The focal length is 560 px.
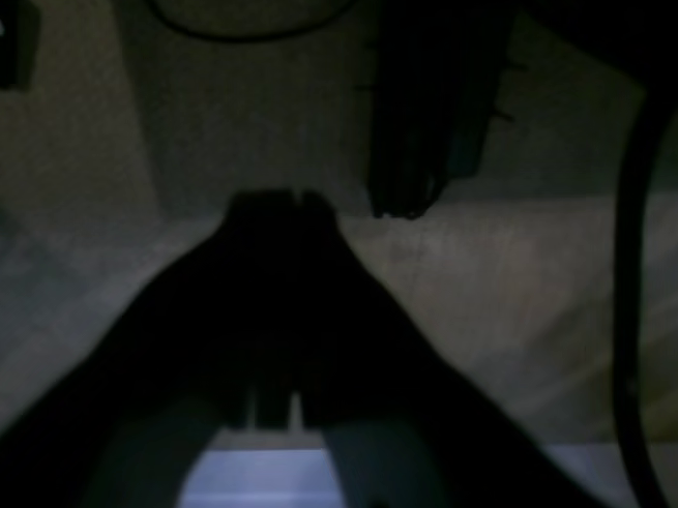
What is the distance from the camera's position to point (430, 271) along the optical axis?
846mm

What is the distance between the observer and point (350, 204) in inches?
29.28

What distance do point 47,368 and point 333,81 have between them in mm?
738

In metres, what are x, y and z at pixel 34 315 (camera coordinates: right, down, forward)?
(-0.498, 0.100, 0.863)

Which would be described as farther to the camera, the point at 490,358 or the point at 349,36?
the point at 490,358

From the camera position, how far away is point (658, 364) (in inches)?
41.24

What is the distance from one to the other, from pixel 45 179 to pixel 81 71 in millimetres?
169

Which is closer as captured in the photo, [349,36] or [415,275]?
[349,36]

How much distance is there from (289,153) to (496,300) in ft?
1.35

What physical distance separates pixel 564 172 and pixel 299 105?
34.4cm

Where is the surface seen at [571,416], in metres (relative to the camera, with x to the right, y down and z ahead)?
(0.436, 0.310, 1.128)

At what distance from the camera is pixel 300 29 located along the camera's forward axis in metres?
0.58

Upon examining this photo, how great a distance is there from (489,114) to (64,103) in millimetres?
480

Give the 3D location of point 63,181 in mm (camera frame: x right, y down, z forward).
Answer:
(-357, -95, 692)

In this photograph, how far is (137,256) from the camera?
30.90 inches

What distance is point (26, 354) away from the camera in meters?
0.93

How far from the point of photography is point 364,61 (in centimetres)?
61.3

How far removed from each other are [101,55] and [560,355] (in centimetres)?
84.0

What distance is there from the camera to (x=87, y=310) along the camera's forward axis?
860 millimetres

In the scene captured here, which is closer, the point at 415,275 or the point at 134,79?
the point at 134,79

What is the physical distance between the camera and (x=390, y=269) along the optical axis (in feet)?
2.75
